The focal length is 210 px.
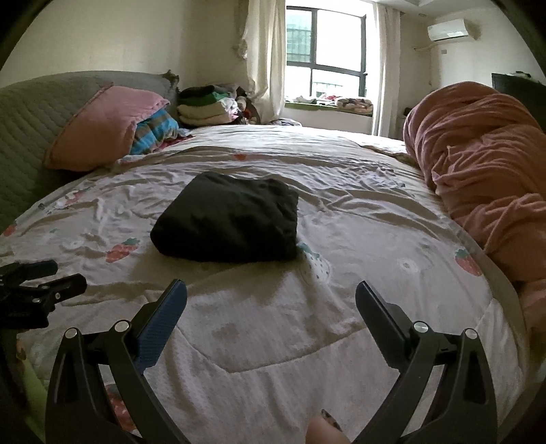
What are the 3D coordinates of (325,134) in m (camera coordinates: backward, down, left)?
(-1.339, -0.632, -0.379)

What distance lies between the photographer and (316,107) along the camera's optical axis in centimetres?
249.7

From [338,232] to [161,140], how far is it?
901 millimetres

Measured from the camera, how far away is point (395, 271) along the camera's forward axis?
0.244m

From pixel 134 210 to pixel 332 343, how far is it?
1.491ft

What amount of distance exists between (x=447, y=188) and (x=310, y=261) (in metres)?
0.412

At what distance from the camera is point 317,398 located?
0.119 m

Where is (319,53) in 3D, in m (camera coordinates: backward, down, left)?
(-2.545, -2.839, -0.807)

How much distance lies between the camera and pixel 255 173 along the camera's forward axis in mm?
568

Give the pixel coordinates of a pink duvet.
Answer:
(484, 178)

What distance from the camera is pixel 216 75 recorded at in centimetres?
219.6

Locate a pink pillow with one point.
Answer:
[102, 129]

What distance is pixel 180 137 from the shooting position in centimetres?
109.1

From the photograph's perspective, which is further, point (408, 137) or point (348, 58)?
point (348, 58)

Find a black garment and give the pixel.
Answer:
(228, 218)

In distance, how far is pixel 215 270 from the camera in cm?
25.2

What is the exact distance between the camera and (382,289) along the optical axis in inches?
8.53

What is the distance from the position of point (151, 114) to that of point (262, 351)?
1078 millimetres

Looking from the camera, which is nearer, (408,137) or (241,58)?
(408,137)

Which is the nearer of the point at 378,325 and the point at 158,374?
the point at 378,325
